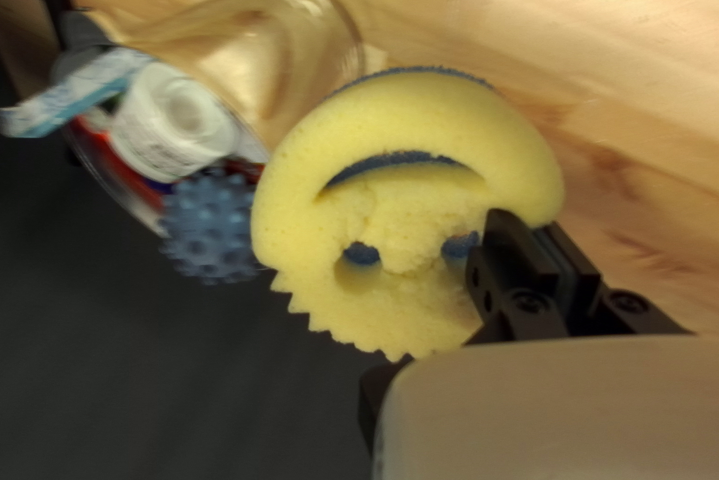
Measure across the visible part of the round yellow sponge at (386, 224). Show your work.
Actual size: about 10.0 cm
Opposite edges: (313, 329), (484, 85)
Size in pixels = sqrt((484 - 313)^2 + (329 - 85)^2) = 298 px
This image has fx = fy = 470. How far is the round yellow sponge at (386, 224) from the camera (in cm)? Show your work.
Distance = focal length * actual size / size in pixels = 470 * 10.0 / 298 = 15.8 cm
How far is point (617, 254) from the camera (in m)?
0.410
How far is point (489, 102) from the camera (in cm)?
13.2
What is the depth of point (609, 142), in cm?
34.2
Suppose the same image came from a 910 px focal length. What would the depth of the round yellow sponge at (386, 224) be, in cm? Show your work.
Distance = focal length * actual size / size in pixels = 910 * 10.0 / 298 = 30.5 cm
